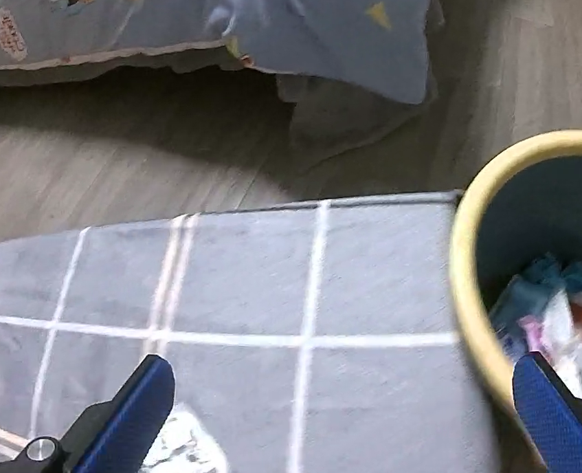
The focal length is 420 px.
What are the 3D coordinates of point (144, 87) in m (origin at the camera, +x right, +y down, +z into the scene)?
(-0.357, -0.352, 0.929)

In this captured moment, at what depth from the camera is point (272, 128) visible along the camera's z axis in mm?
743

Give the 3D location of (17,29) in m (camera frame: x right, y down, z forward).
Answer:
(-0.656, -0.478, 0.750)

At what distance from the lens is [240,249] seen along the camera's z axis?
1.118 ft

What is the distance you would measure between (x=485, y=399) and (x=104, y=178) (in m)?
0.778

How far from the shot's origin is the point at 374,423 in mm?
245

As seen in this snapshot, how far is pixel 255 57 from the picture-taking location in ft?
1.636

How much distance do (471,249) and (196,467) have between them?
237mm

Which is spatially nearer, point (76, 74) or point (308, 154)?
point (308, 154)

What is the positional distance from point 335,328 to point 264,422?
0.267 ft

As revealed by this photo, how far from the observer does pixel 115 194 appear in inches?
29.64

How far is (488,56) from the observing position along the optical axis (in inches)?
29.14

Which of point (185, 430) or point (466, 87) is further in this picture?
point (466, 87)

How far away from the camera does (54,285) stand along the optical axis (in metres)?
0.374

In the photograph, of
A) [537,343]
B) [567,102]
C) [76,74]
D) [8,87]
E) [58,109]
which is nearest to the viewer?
[537,343]

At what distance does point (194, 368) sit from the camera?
298mm

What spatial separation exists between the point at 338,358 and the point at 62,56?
85.2 cm

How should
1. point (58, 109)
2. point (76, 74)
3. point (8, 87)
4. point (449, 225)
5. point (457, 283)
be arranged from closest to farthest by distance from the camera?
point (457, 283)
point (449, 225)
point (76, 74)
point (58, 109)
point (8, 87)

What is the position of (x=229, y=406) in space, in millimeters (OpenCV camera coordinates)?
(-45, 118, 277)

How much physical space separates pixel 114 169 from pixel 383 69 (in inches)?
22.52

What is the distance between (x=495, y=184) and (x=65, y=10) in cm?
80.2

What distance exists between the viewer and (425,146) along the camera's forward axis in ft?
2.121
